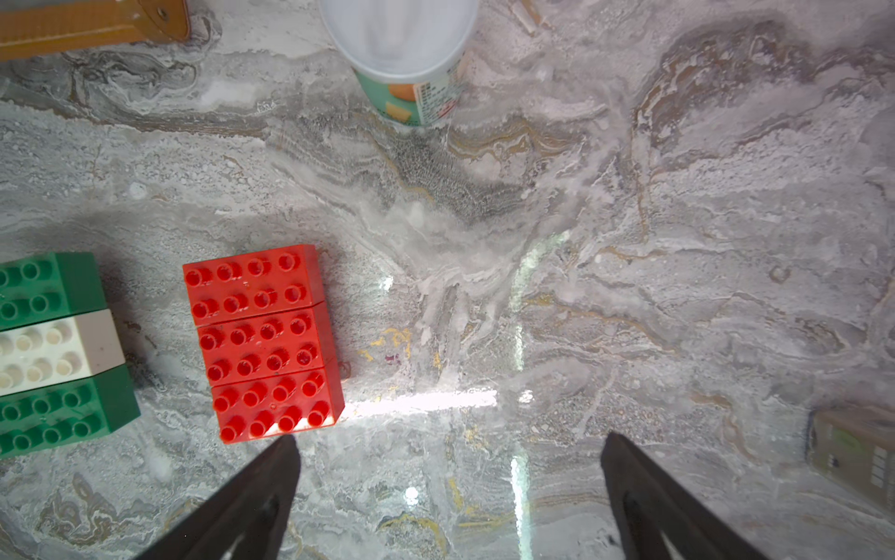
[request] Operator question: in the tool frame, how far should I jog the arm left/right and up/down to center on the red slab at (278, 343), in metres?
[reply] Left 0.094 metres; down 0.020 metres
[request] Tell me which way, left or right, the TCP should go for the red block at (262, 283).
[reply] Left
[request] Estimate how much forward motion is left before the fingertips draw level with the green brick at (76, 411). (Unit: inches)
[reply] 2.3 inches
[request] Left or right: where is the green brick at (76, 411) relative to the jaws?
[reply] Left
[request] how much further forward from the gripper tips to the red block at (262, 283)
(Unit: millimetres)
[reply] 86 millimetres
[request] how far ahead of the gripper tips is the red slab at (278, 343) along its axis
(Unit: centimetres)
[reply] 7.5 centimetres
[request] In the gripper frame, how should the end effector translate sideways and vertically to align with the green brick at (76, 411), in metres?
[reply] Left 0.205 metres; down 0.052 metres
